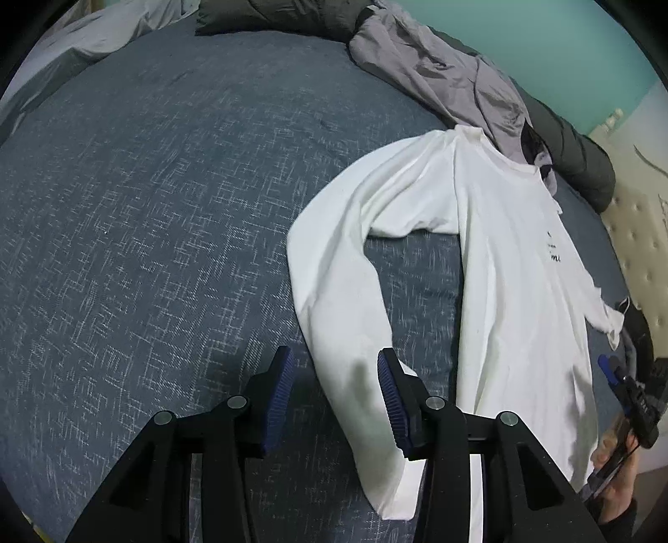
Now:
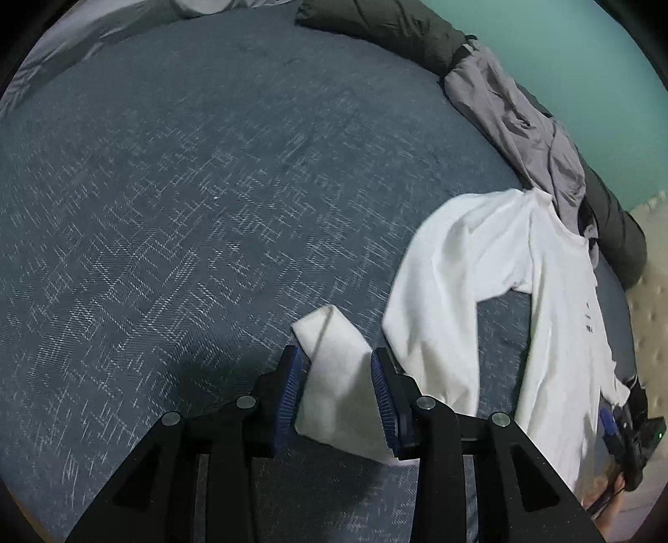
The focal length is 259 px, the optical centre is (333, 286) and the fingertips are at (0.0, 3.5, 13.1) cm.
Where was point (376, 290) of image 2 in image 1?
[239, 272]
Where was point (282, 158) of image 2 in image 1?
[154, 179]
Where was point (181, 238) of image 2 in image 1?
[86, 273]
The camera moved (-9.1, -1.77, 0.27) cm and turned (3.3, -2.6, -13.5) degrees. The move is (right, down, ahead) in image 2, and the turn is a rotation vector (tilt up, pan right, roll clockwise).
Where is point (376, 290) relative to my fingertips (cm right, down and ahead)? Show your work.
Match in image 1: (239, 272)
Lens distortion: small
Corrected for the turn = (239, 272) rotated by (-3.3, 2.6, 13.5) degrees = (256, 267)
Shift in x = 256 − 376 = -120 px
Pixels from centre = 256 − 333 = -77 px
Depth = (focal length × move right − pixels from centre × move ahead) / shift = (259 × (-9.1) − (-77) × 0.27) / (-120) = (-2356.9 − (-20.79)) / (-120) = -2336.11 / (-120) = 19.5 cm
Right of the camera = (x − centre x) × depth / focal length = (376 − 333) × 19.5 / 259 = 3.2 cm
Down from the camera = (y − centre y) × depth / focal length = (290 − 286) × 19.5 / 259 = 0.3 cm
From the fingertips = (right, down, depth) − fingertips = (3.2, 0.3, 19.5) − (0.0, 3.5, 13.1) = (3.2, -3.2, 6.4) cm
Between the fingers? no
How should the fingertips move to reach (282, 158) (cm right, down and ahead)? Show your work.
Match in image 1: (154, 179)
Lens distortion: too large to triangulate
Estimated depth ≈ 20.3 cm
Right of the camera ≈ -4.4 cm
Down from the camera ≈ -11.2 cm
From the fingertips = (right, down, depth) − fingertips = (-4.4, -11.2, 20.3) − (0.0, 3.5, 13.1) = (-4.4, -14.7, 7.2) cm
Between the fingers? no
